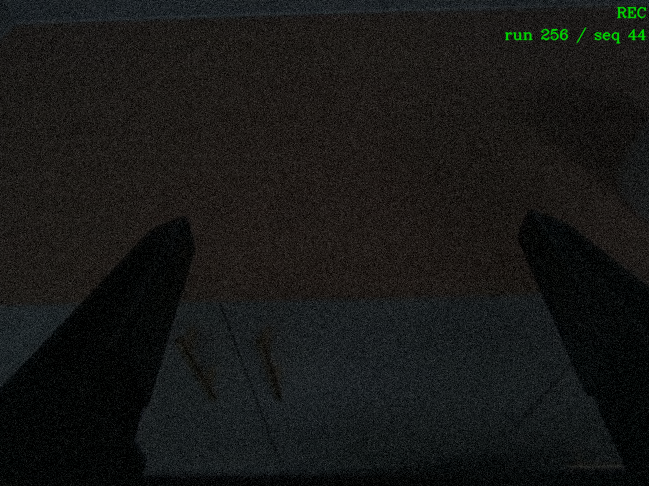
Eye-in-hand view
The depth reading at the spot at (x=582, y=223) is 40.3 centimeters.
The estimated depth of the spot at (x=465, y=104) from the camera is 53.1 centimeters.
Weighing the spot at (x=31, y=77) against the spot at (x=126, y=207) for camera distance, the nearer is the spot at (x=126, y=207).
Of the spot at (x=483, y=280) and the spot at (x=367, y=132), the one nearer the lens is the spot at (x=483, y=280).
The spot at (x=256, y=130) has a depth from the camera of 50.6 centimeters.
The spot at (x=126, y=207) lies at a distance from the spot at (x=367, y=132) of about 26.9 centimeters.
